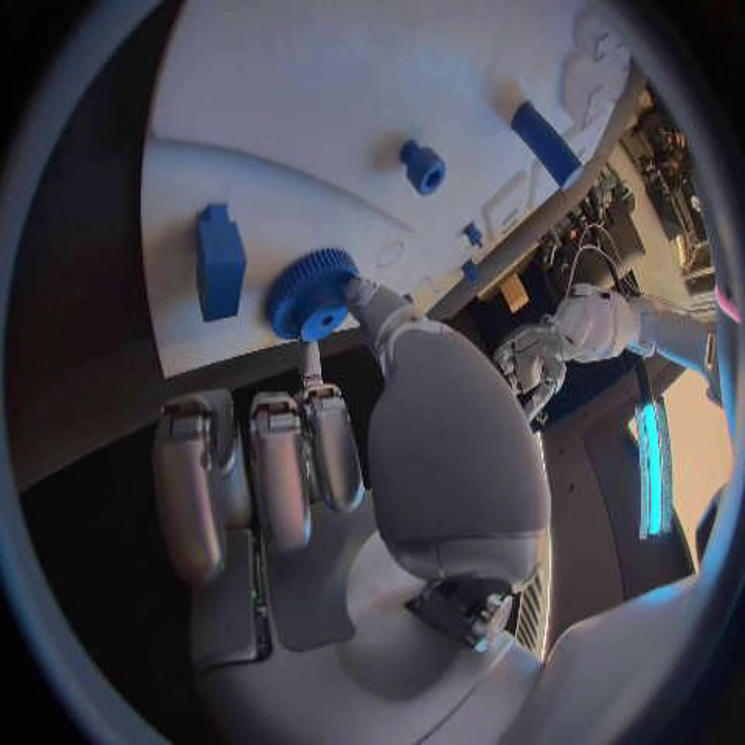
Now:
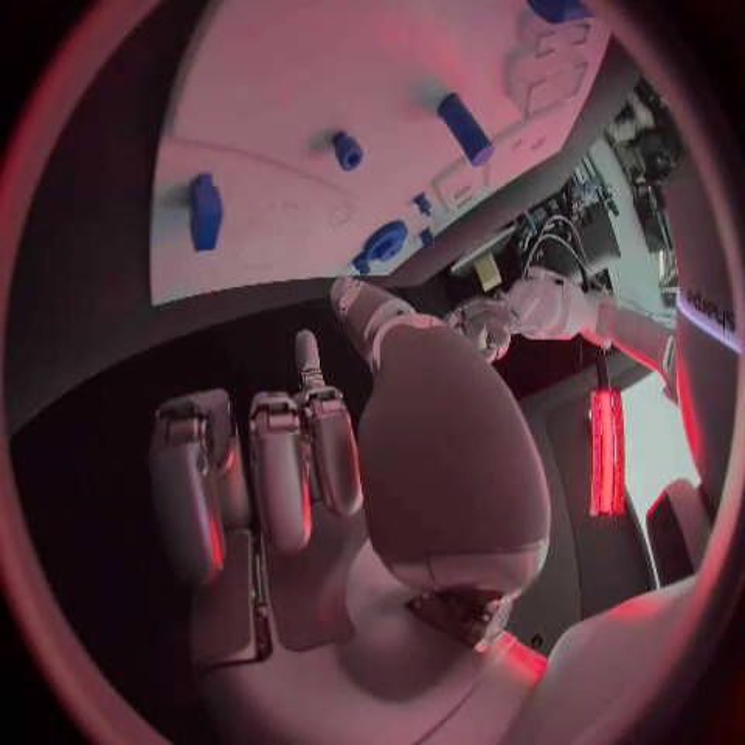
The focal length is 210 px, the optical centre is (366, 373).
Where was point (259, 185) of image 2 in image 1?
[295, 217]
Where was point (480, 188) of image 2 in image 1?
[524, 209]
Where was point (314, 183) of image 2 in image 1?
[365, 214]
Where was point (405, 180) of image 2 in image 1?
[461, 209]
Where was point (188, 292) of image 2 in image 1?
[208, 358]
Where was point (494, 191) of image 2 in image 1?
[535, 210]
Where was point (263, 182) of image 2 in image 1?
[299, 212]
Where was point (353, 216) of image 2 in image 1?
[403, 254]
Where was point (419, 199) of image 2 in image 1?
[469, 229]
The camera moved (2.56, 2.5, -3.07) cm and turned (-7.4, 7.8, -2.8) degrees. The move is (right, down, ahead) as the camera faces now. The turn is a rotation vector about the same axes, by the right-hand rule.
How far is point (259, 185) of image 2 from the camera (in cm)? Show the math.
Match in image 1: (295, 217)
Lens distortion: too large to triangulate
Estimated depth ≈ 9.5 cm
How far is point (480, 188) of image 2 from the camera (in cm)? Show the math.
Match in image 1: (524, 209)
Lens distortion: too large to triangulate
Estimated depth ≈ 22.8 cm
